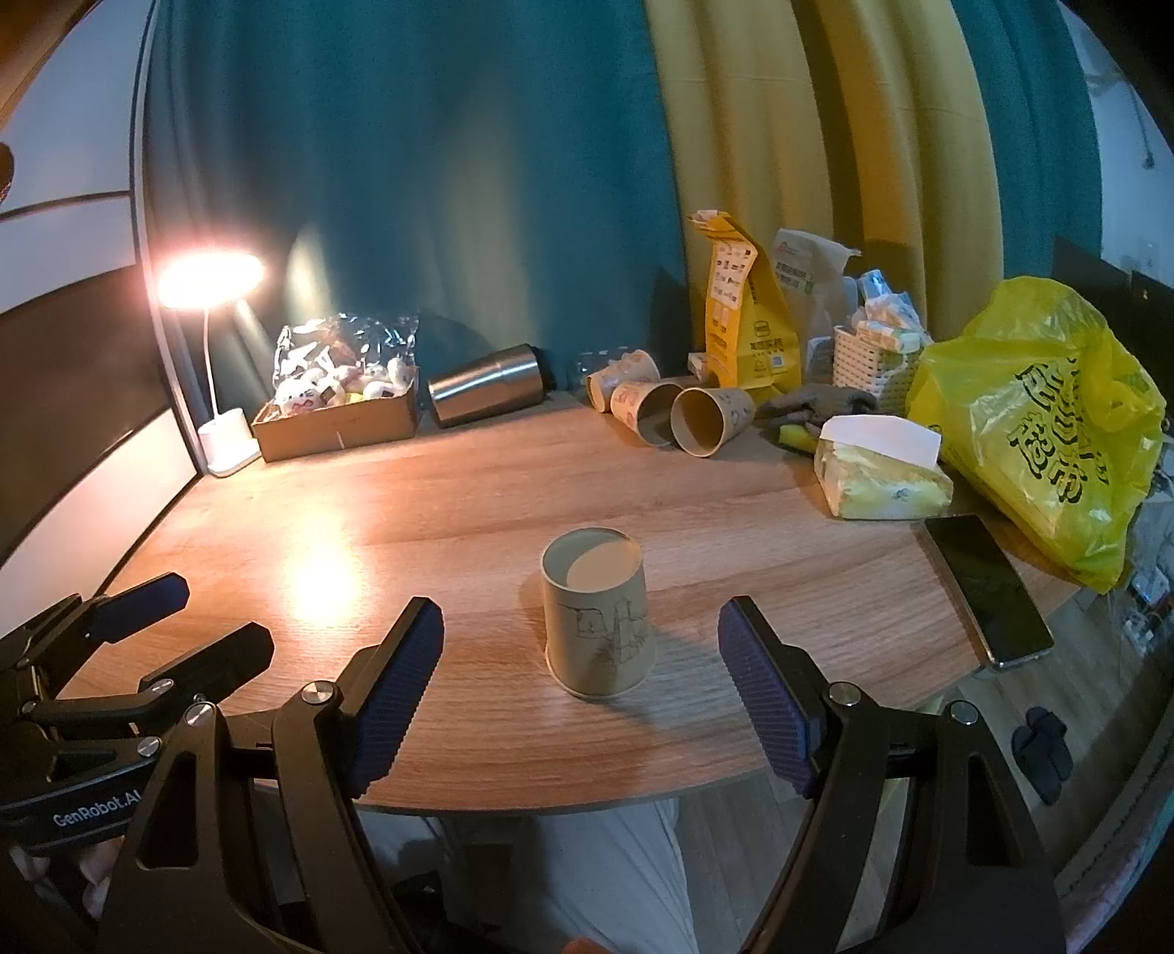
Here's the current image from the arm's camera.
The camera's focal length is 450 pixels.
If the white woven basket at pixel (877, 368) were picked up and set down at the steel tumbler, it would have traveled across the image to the left.
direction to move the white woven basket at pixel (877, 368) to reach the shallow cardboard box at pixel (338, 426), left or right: left
